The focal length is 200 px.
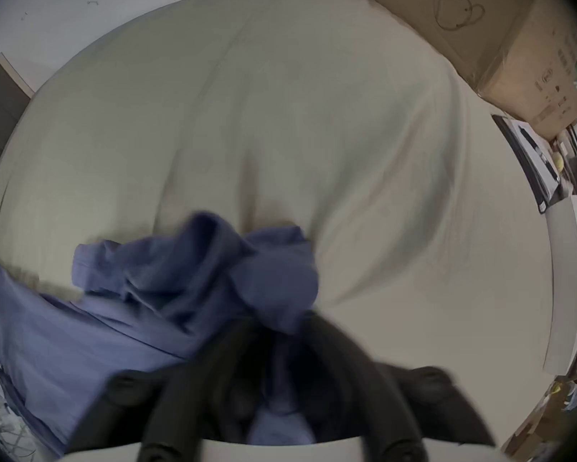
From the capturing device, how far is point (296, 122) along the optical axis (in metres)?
0.134

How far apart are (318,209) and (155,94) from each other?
0.640 feet

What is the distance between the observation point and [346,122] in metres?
0.136

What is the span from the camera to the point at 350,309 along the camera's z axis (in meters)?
0.106

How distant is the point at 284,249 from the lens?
4.27 inches

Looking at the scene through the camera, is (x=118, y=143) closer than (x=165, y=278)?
No

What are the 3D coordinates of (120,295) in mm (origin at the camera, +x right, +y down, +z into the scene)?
(-114, 47, 104)

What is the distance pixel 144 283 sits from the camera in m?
0.098

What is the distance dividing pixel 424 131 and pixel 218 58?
0.715 ft

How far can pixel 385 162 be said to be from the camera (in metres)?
0.128

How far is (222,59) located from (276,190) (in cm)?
17.1

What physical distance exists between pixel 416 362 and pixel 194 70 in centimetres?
31.3

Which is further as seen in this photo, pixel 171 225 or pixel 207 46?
pixel 207 46

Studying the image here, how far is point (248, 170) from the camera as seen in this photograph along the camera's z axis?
123 mm

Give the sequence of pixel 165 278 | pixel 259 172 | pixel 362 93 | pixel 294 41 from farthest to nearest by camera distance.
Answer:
pixel 294 41, pixel 362 93, pixel 259 172, pixel 165 278

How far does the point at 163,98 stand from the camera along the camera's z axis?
0.141 metres

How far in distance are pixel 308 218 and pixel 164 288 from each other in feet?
0.313

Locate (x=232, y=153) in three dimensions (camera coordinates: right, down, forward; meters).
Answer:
(-0.037, -0.051, 0.126)

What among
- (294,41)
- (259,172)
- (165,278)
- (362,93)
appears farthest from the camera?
(294,41)

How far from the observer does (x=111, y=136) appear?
130 mm

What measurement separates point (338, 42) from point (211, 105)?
0.182 metres

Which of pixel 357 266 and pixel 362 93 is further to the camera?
pixel 362 93

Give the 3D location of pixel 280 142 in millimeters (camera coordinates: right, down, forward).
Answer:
(-5, -60, 129)
